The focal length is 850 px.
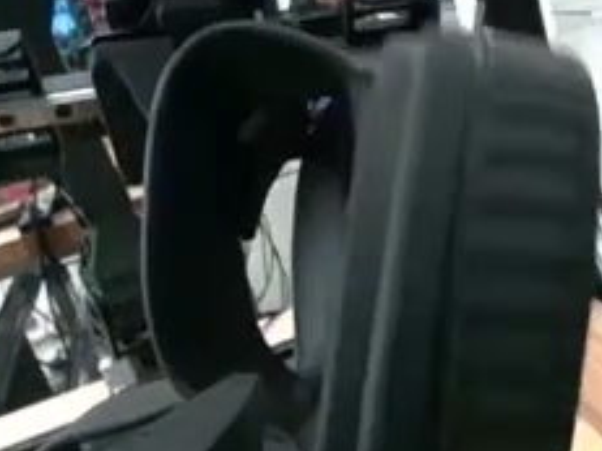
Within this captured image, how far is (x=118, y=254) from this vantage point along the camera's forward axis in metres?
0.66

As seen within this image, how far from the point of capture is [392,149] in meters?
0.10

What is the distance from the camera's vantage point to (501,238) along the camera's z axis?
0.10m

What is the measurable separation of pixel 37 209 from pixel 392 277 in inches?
72.33

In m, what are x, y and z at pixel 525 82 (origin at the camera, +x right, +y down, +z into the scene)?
(0.027, -0.017, 0.100)

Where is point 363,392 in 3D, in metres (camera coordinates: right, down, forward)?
(0.008, 0.020, 0.100)

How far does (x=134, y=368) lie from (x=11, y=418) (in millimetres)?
219

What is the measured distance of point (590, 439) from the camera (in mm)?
549

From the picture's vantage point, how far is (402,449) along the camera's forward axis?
0.323 feet

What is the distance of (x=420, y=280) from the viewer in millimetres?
96

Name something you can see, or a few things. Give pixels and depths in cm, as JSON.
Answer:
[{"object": "ribbed strap", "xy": [462, 186], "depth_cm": 9.7}, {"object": "black slide", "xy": [449, 290], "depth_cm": 9.7}]

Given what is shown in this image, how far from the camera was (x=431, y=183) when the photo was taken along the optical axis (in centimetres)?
9.7

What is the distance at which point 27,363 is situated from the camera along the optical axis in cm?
237.0

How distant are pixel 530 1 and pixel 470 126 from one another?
0.62m
